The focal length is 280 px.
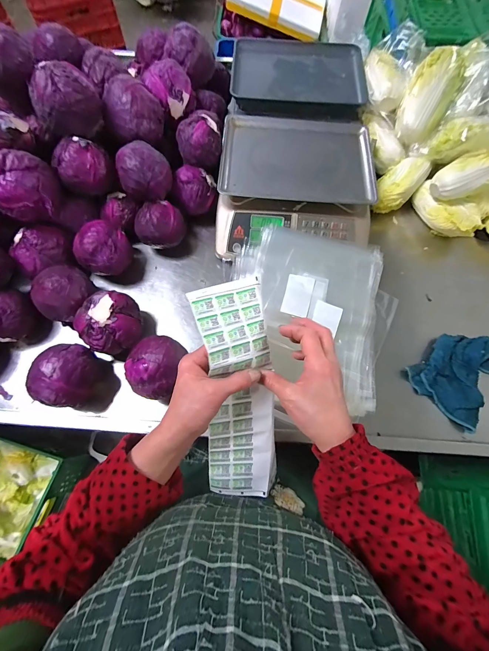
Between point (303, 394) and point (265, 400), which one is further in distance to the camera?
point (265, 400)

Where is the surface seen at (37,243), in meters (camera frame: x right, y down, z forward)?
(-0.401, -0.159, 0.553)

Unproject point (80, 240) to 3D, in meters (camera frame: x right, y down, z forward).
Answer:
(-0.323, -0.168, 0.560)

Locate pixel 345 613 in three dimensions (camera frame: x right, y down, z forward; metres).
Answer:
(0.070, 0.200, 0.197)

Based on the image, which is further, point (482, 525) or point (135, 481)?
point (482, 525)

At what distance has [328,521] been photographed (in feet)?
1.002

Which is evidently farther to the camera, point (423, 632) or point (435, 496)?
point (435, 496)

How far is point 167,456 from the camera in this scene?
305 millimetres

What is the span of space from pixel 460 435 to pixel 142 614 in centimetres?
60.5

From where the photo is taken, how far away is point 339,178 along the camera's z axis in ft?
2.003

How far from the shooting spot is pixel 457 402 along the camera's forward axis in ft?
1.801

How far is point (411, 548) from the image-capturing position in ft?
0.852

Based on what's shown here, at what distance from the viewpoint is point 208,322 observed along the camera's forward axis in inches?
12.43

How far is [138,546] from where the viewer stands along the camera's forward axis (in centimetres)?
24.6

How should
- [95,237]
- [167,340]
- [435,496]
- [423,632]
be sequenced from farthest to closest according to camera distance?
[435,496], [95,237], [167,340], [423,632]

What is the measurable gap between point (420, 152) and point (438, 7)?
2.107 feet

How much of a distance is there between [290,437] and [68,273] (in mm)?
507

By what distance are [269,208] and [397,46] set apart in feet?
1.898

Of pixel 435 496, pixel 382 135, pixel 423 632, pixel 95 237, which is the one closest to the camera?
pixel 423 632

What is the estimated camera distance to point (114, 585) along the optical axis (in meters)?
0.210

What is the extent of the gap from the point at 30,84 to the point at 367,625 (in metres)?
0.836

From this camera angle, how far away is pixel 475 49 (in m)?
0.653

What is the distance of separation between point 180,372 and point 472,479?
29.42 inches
